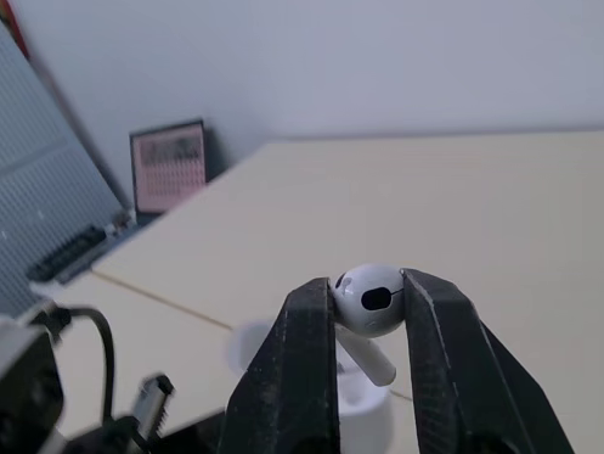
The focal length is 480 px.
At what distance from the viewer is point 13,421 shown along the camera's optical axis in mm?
148

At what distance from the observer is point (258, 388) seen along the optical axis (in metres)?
0.066

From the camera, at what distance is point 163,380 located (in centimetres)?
20.0

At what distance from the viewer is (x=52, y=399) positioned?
0.560 ft

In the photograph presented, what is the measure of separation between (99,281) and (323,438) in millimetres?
662

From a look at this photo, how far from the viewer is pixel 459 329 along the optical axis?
2.81 inches

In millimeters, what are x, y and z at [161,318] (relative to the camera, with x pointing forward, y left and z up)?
(508, 149, -97)

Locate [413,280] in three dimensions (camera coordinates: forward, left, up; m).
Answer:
(0.090, -0.022, -0.010)

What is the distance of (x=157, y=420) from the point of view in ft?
0.599

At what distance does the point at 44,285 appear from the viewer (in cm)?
113.8

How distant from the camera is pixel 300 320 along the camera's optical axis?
0.077 meters

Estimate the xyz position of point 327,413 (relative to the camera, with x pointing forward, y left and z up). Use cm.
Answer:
(6.0, -0.3, -2.4)

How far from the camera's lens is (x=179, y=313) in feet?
1.652
